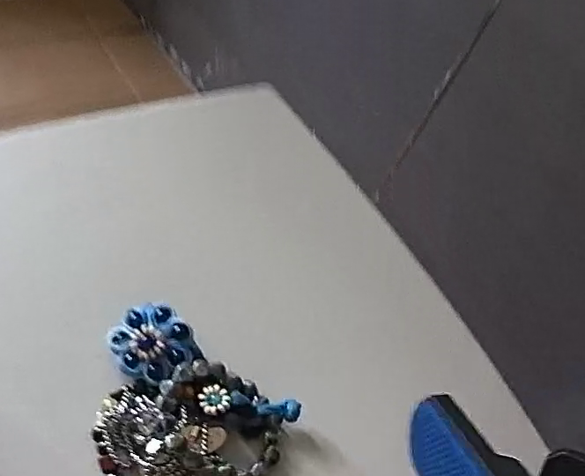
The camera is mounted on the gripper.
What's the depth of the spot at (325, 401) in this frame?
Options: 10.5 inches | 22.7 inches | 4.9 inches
10.5 inches
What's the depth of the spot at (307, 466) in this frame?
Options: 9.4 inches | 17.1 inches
9.4 inches
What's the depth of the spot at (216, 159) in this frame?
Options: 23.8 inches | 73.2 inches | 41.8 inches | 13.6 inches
13.6 inches
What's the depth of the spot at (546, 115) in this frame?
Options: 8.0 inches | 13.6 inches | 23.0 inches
23.0 inches
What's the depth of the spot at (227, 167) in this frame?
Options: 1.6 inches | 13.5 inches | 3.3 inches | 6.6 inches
13.5 inches
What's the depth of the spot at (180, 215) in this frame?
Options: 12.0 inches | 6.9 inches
12.0 inches
